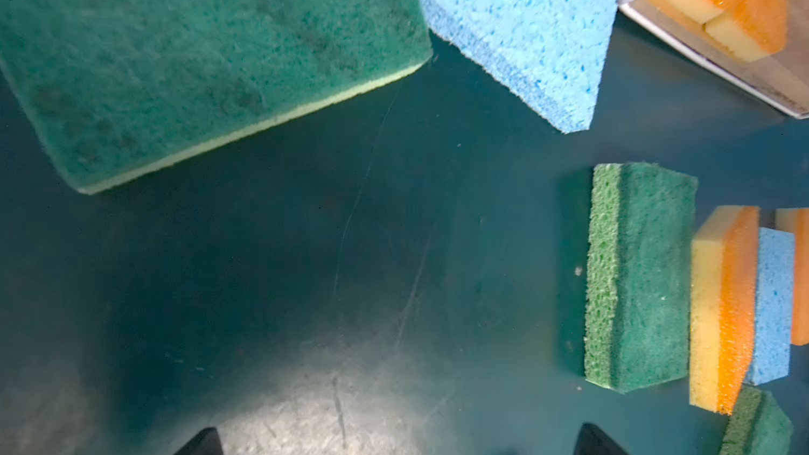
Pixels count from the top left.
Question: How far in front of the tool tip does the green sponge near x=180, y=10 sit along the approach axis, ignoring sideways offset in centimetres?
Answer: 4

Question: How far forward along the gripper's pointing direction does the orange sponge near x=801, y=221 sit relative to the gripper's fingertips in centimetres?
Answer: 22

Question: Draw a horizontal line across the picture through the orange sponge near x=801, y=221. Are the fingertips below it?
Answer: yes

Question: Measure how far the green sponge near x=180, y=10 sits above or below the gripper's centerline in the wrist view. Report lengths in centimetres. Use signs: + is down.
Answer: -9

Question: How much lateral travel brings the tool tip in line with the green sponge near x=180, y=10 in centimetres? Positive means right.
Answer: -6

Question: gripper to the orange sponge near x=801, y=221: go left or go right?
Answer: right

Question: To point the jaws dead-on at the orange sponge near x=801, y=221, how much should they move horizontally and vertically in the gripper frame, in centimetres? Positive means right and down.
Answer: [35, 6]

